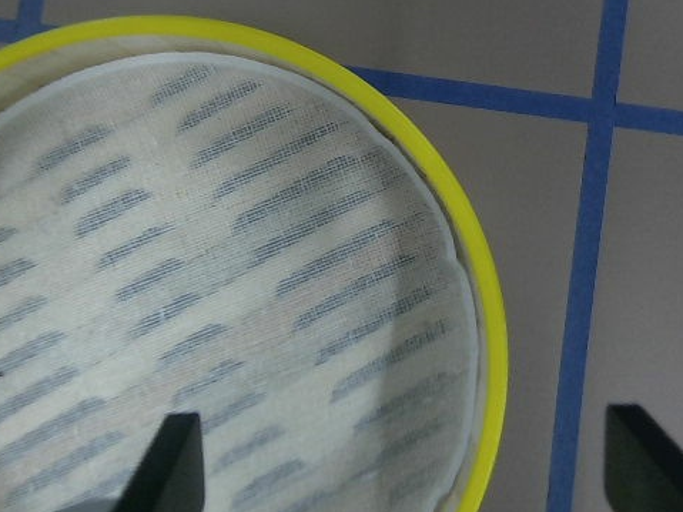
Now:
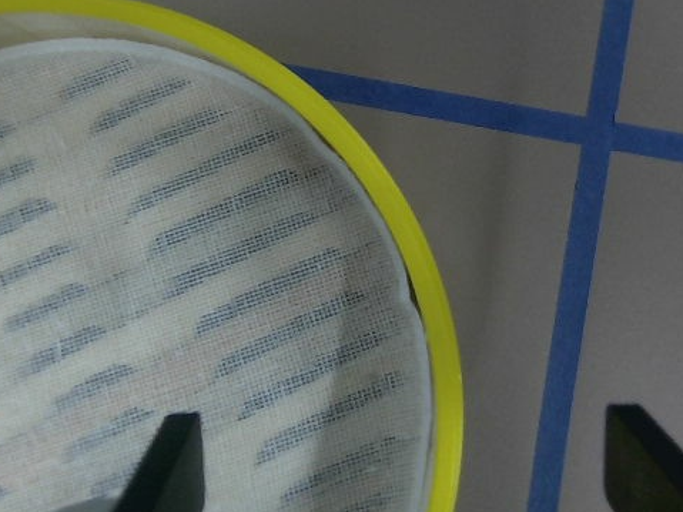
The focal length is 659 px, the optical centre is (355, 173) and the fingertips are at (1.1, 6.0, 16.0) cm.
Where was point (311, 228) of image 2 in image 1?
[368, 204]
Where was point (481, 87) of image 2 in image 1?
[501, 77]
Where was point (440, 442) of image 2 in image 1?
[492, 368]
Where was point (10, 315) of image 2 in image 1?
[119, 288]
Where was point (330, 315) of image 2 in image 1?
[387, 275]
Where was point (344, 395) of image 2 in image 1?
[402, 341]
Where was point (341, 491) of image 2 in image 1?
[404, 419]
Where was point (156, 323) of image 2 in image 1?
[242, 288]
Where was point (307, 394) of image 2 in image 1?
[371, 341]
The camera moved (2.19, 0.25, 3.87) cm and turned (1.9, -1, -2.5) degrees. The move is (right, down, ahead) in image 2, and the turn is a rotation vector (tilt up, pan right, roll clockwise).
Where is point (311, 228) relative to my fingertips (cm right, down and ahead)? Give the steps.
Match in image 1: (368, 204)
Lens distortion: small
Without the rotation = (368, 204) rotated by (-1.9, 1, 2.5) degrees = (378, 227)
Disparity in x = 378 − 311 = 67 px
Pixels from centre = 378 − 355 = 23 px
Depth = (focal length × move right − pixels from centre × move ahead) / disparity = (659 × 2.19 − 23 × 3.87) / 67 = (1443.21 − 89.01) / 67 = 1354.2 / 67 = 20.2 cm
Right of the camera = (x − centre x) × depth / focal length = (311 − 355) × 20.2 / 659 = -1.3 cm
Down from the camera = (y − centre y) × depth / focal length = (228 − 173) × 20.2 / 659 = 1.7 cm
From the fingertips = (right, down, depth) − fingertips = (-1.3, 1.7, 20.2) − (1.1, 6.0, 16.0) = (-2.4, -4.3, 4.2) cm
If I closed now, would that point be between the fingertips? no
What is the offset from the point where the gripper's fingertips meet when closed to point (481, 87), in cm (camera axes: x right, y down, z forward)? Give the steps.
Match in image 1: (501, 77)
Lens distortion: small
Without the rotation = (501, 77) rotated by (-1.9, 1, 2.5) degrees = (516, 106)
Disparity in x = 516 − 481 = 35 px
Pixels from centre = 516 − 355 = 161 px
Depth = (focal length × move right − pixels from centre × move ahead) / disparity = (659 × 2.19 − 161 × 3.87) / 35 = (1443.21 − 623.07) / 35 = 820.14 / 35 = 23.4 cm
Right of the camera = (x − centre x) × depth / focal length = (481 − 355) × 23.4 / 659 = 4.5 cm
Down from the camera = (y − centre y) × depth / focal length = (87 − 173) × 23.4 / 659 = -3.1 cm
From the fingertips = (right, down, depth) − fingertips = (4.5, -3.1, 23.4) − (1.1, 6.0, 16.0) = (3.4, -9.1, 7.4) cm
If I closed now, would that point be between the fingertips? no
